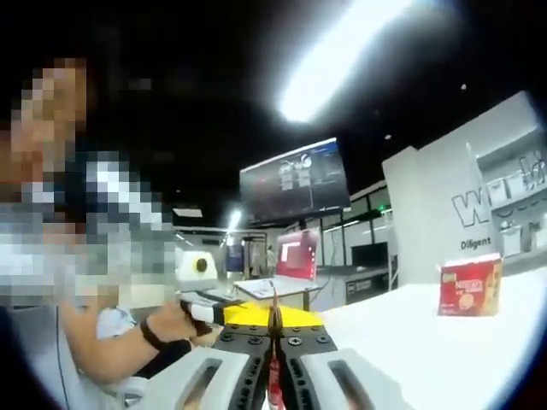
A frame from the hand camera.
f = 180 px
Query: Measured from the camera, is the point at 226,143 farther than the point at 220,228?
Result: No
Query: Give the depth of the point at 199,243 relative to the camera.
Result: 15.8 ft
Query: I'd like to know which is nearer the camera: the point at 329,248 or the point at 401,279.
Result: The point at 401,279
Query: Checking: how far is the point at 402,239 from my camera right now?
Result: 7.4 ft
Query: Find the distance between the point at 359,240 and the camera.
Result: 13.0 ft
